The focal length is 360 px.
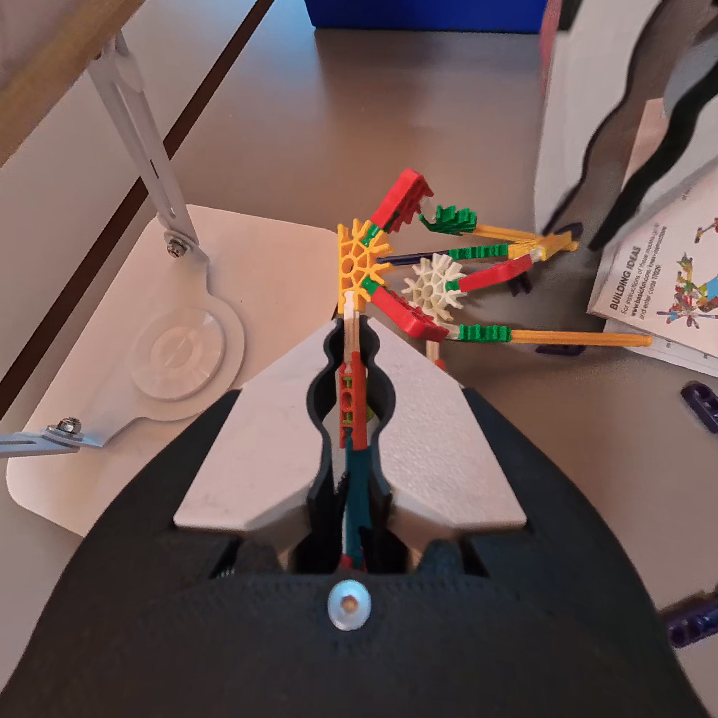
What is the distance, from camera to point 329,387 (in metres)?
0.105

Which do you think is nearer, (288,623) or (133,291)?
(288,623)

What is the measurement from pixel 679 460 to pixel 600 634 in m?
0.173

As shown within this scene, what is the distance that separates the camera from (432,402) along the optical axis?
0.298 feet

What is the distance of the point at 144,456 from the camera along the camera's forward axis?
208 millimetres

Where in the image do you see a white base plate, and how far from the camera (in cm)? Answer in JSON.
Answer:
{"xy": [61, 482], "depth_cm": 21.0}

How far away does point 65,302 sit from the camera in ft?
0.860

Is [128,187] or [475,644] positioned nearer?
[475,644]

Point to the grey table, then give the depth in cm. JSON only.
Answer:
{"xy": [387, 117], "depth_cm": 28.0}

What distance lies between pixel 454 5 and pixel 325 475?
379mm

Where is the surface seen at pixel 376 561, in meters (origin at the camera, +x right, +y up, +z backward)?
(0.007, -0.087, -0.153)

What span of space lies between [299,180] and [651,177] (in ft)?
0.720

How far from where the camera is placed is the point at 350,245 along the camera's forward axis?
144 mm

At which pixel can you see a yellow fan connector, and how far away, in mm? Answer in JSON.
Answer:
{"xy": [360, 268], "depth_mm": 138}

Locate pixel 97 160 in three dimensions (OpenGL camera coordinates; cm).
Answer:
(-23.3, 17.6, -31.2)

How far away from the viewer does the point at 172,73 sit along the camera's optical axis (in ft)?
1.117

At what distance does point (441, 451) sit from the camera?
0.078m

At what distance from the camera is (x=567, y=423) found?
0.187 metres

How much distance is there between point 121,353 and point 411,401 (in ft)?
0.730

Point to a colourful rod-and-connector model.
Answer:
(415, 273)

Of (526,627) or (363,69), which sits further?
(363,69)
